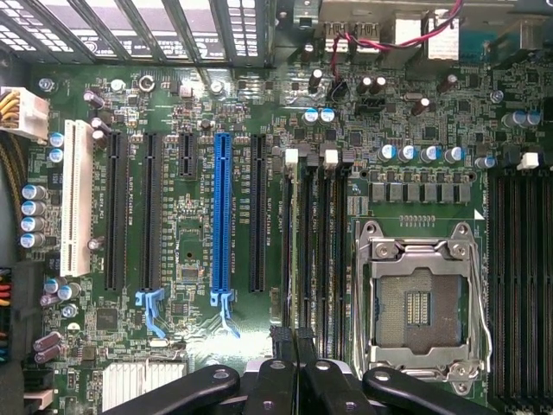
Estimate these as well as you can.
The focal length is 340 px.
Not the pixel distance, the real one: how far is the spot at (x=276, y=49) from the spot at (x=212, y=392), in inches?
About 7.3 in.
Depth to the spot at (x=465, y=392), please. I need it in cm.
About 20.1 cm.
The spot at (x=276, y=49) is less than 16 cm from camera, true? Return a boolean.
False
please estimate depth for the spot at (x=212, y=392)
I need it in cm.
About 8.5 cm.
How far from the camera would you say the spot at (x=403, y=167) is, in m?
About 0.205 m.
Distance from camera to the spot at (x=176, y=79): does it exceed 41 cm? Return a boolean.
False
